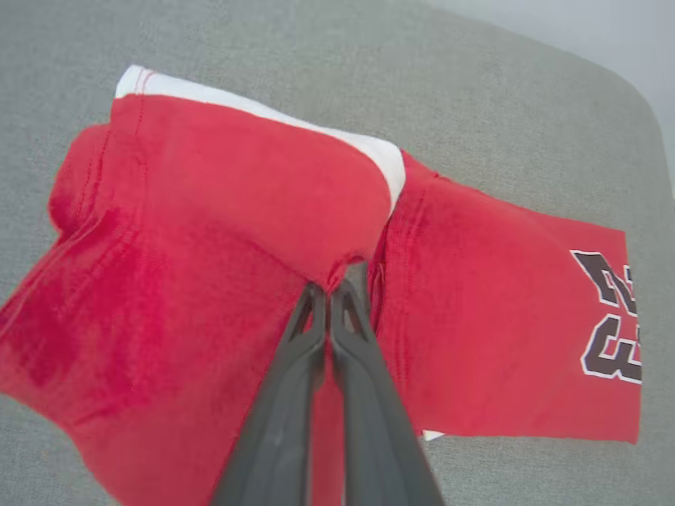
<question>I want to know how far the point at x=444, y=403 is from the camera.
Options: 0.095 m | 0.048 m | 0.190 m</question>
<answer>0.190 m</answer>
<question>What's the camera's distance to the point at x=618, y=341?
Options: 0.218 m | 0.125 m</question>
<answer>0.218 m</answer>
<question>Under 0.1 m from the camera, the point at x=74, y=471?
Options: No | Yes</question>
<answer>No</answer>
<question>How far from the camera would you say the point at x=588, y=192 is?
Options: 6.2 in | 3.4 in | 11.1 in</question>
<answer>11.1 in</answer>
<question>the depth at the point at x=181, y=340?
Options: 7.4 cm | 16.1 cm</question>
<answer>16.1 cm</answer>
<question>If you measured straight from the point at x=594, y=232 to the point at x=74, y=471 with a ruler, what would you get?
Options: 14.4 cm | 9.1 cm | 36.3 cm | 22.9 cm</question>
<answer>36.3 cm</answer>
